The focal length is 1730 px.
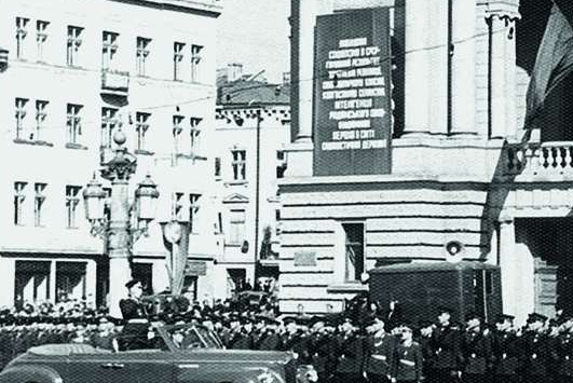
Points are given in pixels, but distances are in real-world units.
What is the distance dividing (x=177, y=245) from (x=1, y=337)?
12631 mm

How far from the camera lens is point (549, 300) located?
4470 cm

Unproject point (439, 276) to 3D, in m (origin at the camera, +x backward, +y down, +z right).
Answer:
(-37.74, 1.84, 3.30)

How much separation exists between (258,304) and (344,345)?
1438 cm

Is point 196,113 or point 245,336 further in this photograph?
point 196,113

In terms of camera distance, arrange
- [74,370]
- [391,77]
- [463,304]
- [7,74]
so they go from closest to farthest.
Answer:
[74,370], [463,304], [391,77], [7,74]

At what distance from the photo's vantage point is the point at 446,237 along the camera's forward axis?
4447 centimetres

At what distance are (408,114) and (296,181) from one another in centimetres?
352

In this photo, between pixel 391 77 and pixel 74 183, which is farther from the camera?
pixel 74 183

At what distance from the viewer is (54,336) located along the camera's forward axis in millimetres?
28259

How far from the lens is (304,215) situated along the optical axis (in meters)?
45.8

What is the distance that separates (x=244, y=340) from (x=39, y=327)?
3660mm

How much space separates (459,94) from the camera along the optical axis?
4465cm

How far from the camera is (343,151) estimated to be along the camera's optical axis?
147ft

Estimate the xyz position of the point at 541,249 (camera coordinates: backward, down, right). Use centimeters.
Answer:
(-4463, 148, 647)

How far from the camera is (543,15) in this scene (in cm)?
4620

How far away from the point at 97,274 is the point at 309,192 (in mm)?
27028

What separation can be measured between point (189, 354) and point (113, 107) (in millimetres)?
47214

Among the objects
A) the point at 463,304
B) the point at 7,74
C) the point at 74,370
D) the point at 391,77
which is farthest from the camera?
the point at 7,74

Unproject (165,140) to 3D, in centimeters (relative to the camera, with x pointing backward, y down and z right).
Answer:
(-7267, -214, -509)

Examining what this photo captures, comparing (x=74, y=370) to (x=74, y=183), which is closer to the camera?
(x=74, y=370)

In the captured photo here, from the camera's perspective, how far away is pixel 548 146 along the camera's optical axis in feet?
144

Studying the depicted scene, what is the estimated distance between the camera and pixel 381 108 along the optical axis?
144ft
